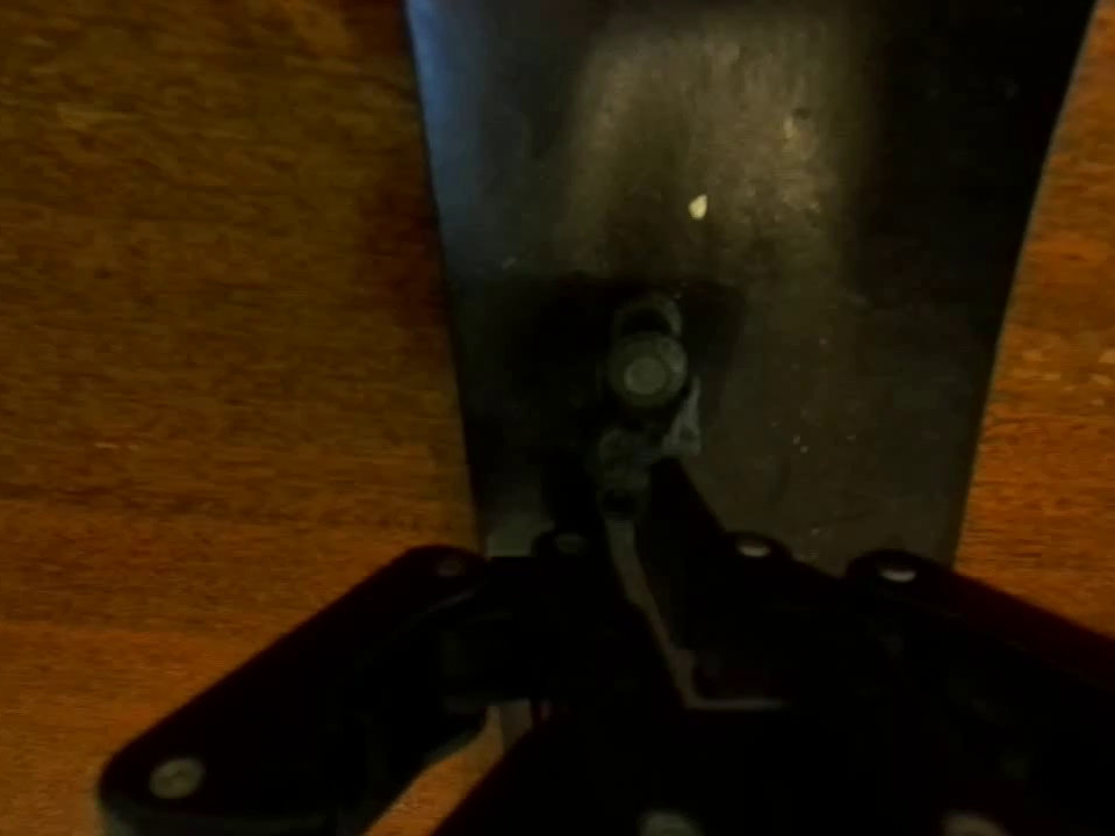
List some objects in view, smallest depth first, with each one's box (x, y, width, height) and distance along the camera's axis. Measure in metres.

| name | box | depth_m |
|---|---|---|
| black metal plate | [408, 0, 684, 568] | 0.150 |
| small metal bolt | [623, 356, 46, 41] | 0.151 |

